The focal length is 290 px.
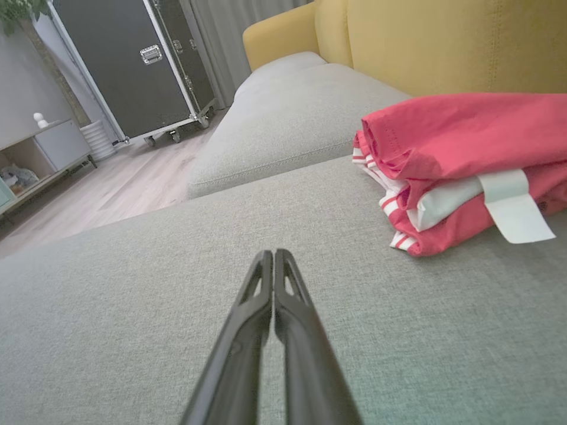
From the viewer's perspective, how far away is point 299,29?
8.022 ft

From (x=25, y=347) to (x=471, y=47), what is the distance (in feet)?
2.322

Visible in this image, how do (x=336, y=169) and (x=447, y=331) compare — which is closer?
(x=447, y=331)

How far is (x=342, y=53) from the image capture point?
5.095 feet

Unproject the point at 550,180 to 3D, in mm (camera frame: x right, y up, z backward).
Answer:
(161, 19, -178)

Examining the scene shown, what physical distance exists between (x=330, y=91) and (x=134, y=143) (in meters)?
3.063

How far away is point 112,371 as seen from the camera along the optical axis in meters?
0.182

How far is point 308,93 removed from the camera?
0.862m

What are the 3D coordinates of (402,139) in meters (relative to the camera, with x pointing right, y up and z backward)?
(0.097, 0.060, -0.248)

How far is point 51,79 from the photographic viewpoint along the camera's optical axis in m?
2.928

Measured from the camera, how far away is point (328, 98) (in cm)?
74.7

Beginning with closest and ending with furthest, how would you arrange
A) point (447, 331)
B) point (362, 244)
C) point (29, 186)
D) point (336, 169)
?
point (447, 331), point (362, 244), point (336, 169), point (29, 186)

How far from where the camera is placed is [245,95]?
1.319 m

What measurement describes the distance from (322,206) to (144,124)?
8.805ft

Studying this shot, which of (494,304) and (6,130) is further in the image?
(6,130)

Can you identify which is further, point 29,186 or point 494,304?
point 29,186

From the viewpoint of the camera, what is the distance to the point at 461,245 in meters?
0.200

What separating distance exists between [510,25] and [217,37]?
11.056 ft

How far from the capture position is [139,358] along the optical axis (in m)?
0.186

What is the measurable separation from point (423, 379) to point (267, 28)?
2836 mm

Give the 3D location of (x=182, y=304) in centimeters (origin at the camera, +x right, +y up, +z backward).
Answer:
(-7.9, -7.2, -21.9)

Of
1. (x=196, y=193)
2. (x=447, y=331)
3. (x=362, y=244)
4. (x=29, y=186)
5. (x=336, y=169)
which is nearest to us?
(x=447, y=331)

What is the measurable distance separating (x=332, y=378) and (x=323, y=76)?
44.60 inches
